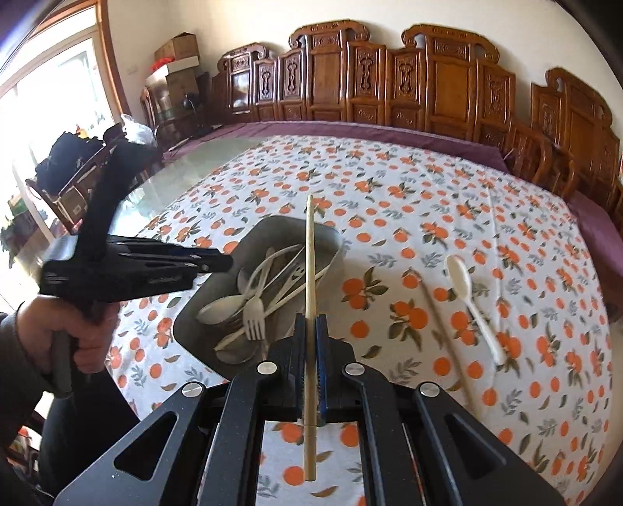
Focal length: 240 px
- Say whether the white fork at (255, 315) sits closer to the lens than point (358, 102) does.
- Yes.
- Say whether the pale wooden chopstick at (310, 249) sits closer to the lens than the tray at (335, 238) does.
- Yes.
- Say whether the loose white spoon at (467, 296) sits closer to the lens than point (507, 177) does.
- Yes.
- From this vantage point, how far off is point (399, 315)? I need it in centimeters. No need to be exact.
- Roughly 26 cm from the viewpoint.
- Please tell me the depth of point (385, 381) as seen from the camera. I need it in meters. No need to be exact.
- 0.07 m or so.
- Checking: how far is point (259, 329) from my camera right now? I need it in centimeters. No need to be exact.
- Roughly 24 cm.
